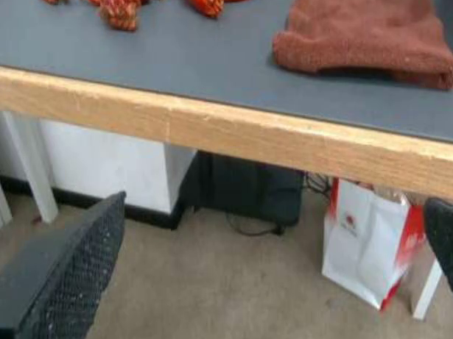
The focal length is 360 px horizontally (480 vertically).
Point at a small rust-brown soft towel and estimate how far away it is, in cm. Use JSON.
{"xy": [356, 17], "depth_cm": 29.1}
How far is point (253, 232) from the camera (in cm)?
132.8
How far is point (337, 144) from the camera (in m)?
0.218
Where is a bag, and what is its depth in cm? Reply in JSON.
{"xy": [373, 240], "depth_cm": 102.9}
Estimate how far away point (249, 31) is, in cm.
32.3
